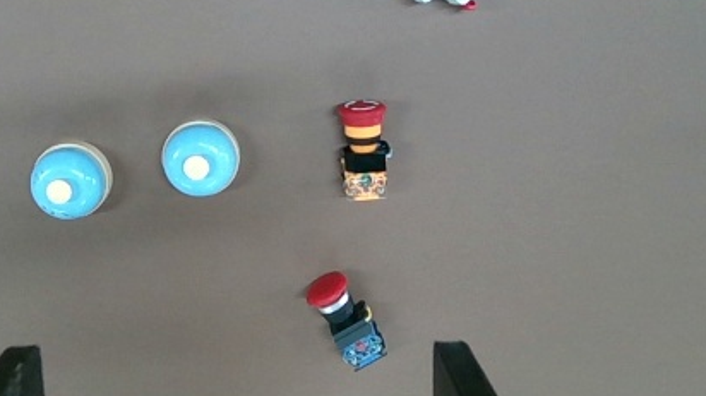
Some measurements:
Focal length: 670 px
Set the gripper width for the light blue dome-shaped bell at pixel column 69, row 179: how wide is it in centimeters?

About 6.2 centimeters.

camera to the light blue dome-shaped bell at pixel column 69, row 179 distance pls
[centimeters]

About 51.5 centimeters.

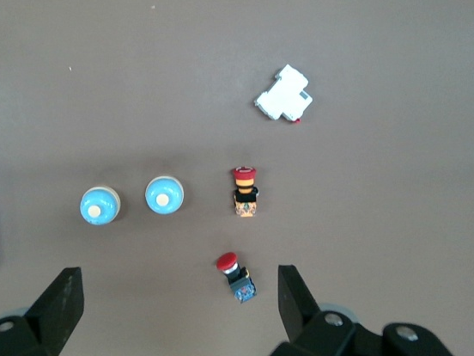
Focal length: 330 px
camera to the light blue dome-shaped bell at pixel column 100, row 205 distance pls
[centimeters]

About 52.1 centimeters.

